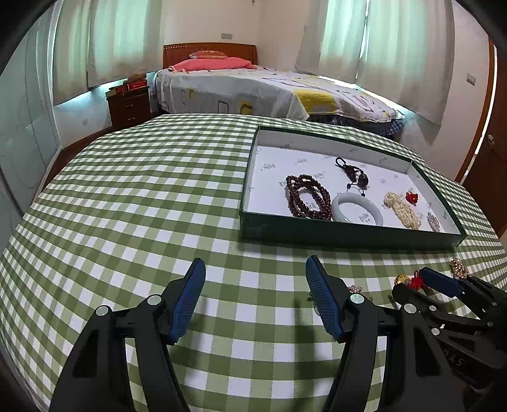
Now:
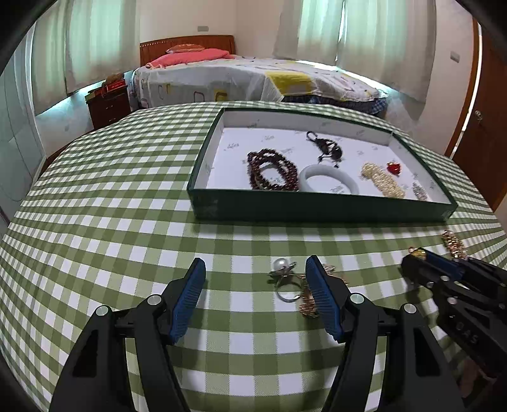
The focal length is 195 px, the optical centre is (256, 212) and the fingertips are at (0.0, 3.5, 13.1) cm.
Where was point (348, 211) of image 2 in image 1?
[374, 240]
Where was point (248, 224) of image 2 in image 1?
[289, 246]
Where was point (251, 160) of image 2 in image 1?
[291, 184]
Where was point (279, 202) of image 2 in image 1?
[318, 230]
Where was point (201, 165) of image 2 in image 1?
[246, 186]
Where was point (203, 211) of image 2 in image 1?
[250, 232]
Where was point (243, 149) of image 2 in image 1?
[279, 171]
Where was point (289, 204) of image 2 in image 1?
[326, 231]
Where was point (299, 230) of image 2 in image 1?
[333, 254]
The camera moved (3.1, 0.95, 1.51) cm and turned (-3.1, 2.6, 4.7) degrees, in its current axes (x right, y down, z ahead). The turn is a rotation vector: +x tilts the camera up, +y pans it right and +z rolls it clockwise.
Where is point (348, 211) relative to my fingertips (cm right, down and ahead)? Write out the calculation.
Same point in image 1: (374, 240)
Lens distortion: too large to triangulate
Depth ≈ 15.7 cm
Right of the camera ≈ 8.1 cm
Down from the camera ≈ 0.0 cm
Offset = (right, down, depth) − fingertips = (8.1, 0.0, 15.7) − (0.0, 3.5, 13.1) = (8.1, -3.5, 2.6) cm
Would closing now pinch that exact spot? no
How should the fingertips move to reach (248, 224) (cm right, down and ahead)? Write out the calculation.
Same point in image 1: (289, 246)
Lens distortion: small
Without the rotation = (289, 246) rotated by (3.1, -2.6, -4.7) degrees = (282, 233)
Disparity in x = 282 − 248 = 34 px
Pixels from centre = 282 − 256 = 26 px
Depth = (focal length × move right − pixels from centre × move ahead) / disparity = (195 × 3.1 − 26 × 1.51) / 34 = (604.5 − 39.26) / 34 = 565.24 / 34 = 16.6 cm
Right of the camera = (x − centre x) × depth / focal length = (248 − 256) × 16.6 / 195 = -0.7 cm
Down from the camera = (y − centre y) × depth / focal length = (224 − 212) × 16.6 / 195 = 1.0 cm
Offset = (right, down, depth) − fingertips = (-0.7, 1.0, 16.6) − (0.0, 3.5, 13.1) = (-0.7, -2.5, 3.5) cm
Would closing now pinch that exact spot? no
